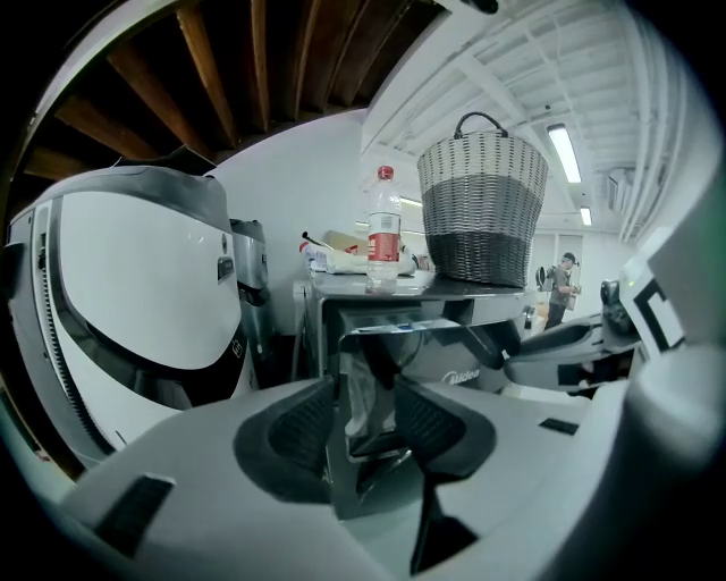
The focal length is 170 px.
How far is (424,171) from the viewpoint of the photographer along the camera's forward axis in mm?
475

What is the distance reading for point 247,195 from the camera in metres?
1.139

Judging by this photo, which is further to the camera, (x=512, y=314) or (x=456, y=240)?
(x=456, y=240)

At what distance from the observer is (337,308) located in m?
0.155

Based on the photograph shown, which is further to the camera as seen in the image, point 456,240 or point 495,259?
point 456,240

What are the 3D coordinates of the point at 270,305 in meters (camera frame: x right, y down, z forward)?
(-0.681, 0.121, 1.166)

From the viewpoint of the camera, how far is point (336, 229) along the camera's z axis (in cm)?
157.1

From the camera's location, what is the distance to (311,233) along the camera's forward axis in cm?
147.1

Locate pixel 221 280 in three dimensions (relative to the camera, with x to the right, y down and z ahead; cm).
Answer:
(-34.6, -2.1, 34.9)

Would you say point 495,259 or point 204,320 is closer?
point 204,320

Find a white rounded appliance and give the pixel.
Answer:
(136,294)

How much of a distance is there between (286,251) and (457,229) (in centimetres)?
137.1

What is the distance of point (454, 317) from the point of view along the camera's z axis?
23.0 centimetres

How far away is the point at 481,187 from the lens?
1.137ft

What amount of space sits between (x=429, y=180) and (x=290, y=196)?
4.159 ft

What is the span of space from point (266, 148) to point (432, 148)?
146.0 cm

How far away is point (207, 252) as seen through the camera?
0.279 m

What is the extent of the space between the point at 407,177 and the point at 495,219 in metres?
3.173
